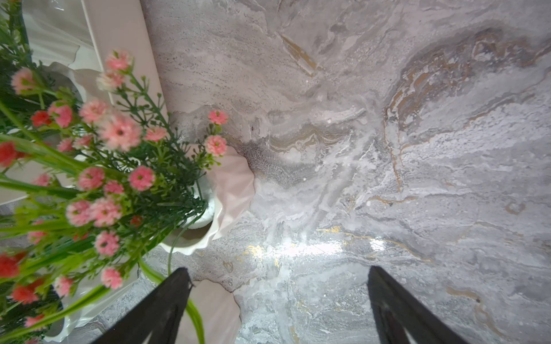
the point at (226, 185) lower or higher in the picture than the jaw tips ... Higher.
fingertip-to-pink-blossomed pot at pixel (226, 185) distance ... 8.9 cm.
